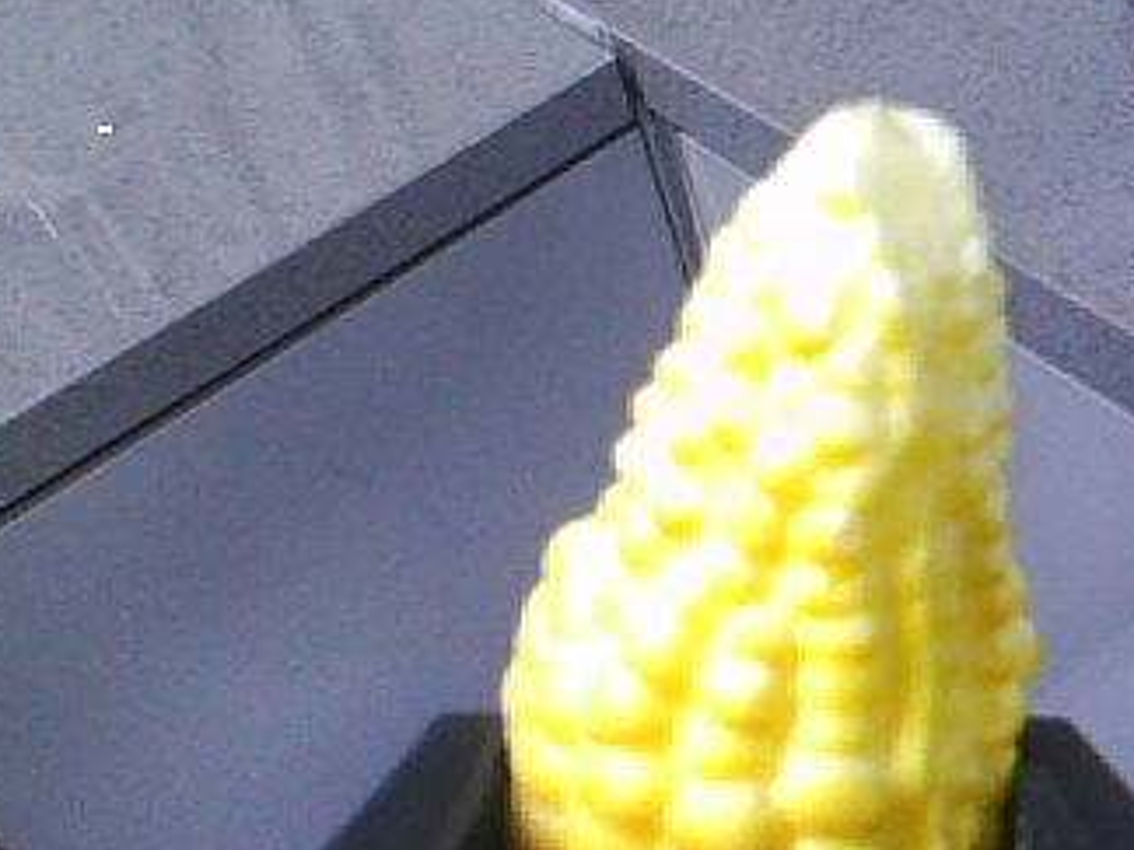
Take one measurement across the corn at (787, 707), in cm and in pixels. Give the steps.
True span ≈ 3.3 cm
Endpoints: (507, 697), (1024, 716)
Span in pixels = √((1024 - 507)² + (716 - 697)²) = 517 px
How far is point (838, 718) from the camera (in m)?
0.100
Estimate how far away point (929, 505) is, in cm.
9.9
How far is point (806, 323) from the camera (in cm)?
9.7
